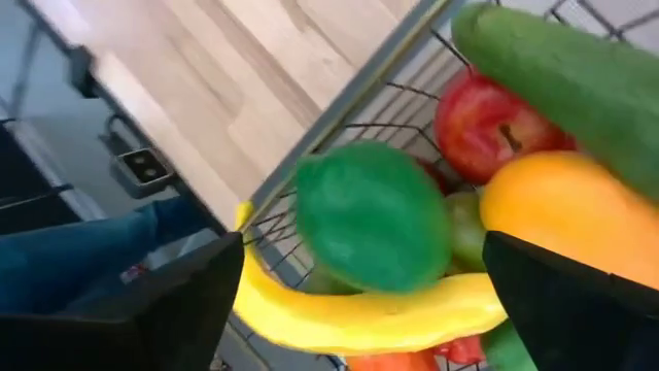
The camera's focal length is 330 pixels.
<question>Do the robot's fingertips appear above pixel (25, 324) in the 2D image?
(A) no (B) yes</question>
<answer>(B)</answer>
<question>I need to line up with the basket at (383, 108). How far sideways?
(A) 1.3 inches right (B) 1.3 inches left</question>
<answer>(A)</answer>
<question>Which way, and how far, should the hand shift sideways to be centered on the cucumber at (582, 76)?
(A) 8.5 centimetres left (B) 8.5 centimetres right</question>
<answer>(B)</answer>
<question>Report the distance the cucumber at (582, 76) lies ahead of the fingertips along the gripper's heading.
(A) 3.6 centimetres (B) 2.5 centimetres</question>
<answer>(A)</answer>
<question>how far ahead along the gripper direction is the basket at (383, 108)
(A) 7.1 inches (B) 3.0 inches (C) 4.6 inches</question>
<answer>(A)</answer>
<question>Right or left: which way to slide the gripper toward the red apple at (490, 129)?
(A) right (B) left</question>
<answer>(A)</answer>
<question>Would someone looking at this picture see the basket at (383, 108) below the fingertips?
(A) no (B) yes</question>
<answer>(A)</answer>
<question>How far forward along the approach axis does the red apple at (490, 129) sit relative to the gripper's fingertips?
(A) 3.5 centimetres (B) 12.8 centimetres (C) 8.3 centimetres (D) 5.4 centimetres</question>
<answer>(C)</answer>
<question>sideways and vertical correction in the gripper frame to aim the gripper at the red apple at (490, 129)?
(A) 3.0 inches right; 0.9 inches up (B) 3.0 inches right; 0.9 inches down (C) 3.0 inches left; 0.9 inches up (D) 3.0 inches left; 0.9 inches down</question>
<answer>(A)</answer>
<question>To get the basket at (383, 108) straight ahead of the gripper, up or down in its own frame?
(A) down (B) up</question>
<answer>(B)</answer>
